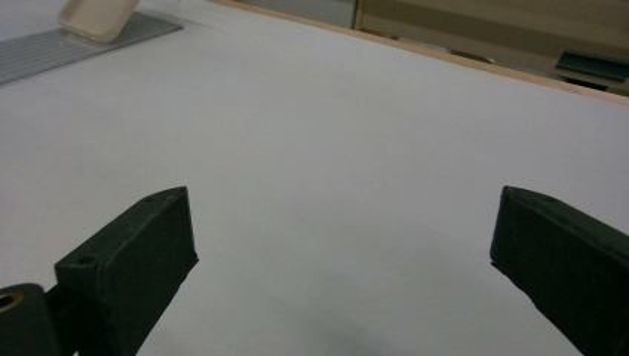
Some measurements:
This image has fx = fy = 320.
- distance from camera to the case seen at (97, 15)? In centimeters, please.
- About 34.5 cm.
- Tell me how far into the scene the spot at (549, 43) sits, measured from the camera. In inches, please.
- Approximately 45.9 in.
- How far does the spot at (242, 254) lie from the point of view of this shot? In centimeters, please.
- Approximately 16.3 cm.
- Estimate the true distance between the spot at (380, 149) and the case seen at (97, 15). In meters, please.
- About 0.339 m, straight-line.
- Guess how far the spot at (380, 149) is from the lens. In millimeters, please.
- I'd estimate 238 mm.
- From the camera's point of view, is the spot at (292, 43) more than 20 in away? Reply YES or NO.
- NO
